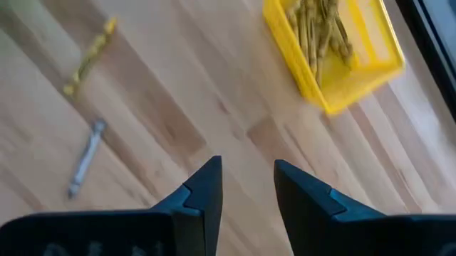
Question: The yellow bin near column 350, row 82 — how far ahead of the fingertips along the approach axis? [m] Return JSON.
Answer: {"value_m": 0.189}

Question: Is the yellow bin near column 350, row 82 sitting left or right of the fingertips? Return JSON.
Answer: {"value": "right"}

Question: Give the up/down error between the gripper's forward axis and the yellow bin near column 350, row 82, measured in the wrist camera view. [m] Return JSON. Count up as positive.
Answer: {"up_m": 0.010}

